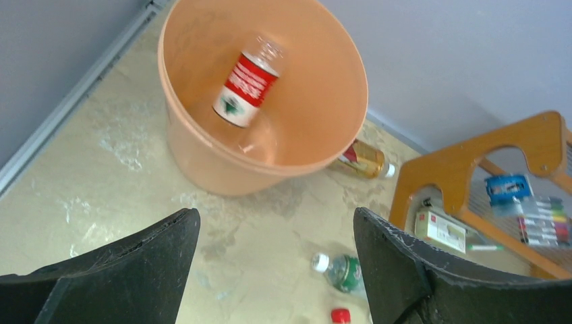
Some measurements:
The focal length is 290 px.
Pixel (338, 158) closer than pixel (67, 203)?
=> Nope
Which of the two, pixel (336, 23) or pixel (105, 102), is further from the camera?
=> pixel (105, 102)
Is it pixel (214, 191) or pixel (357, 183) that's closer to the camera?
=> pixel (214, 191)
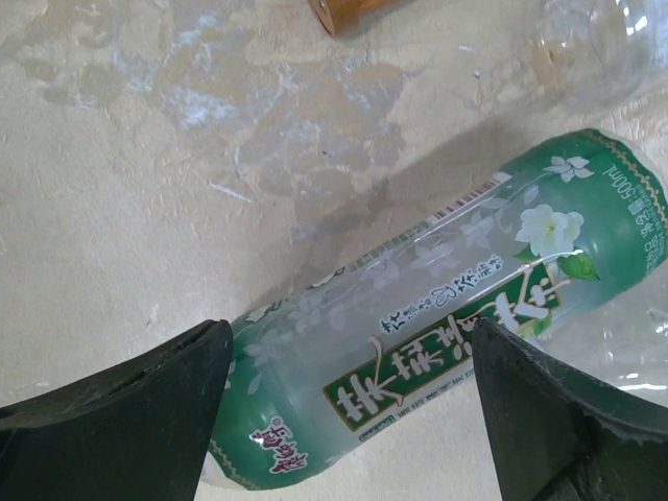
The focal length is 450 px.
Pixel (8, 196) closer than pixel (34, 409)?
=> Nope
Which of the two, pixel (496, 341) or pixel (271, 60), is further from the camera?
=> pixel (271, 60)
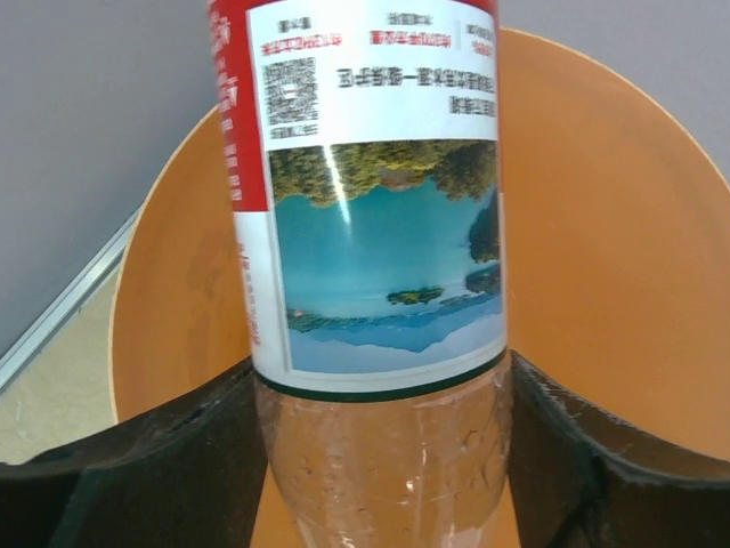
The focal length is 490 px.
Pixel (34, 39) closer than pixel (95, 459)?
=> Nope
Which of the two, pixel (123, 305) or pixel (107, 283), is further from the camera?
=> pixel (107, 283)
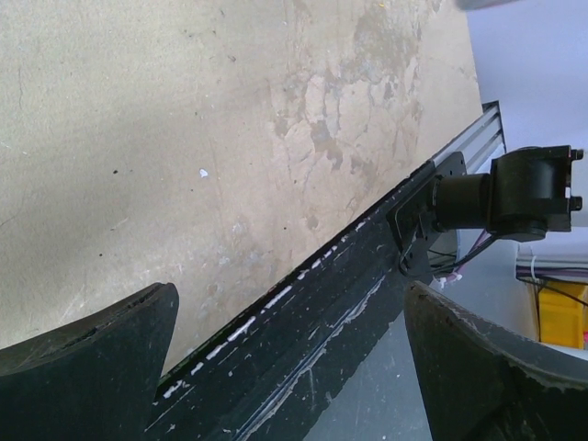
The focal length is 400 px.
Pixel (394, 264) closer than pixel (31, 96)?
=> Nope
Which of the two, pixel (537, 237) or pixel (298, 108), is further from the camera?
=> pixel (537, 237)
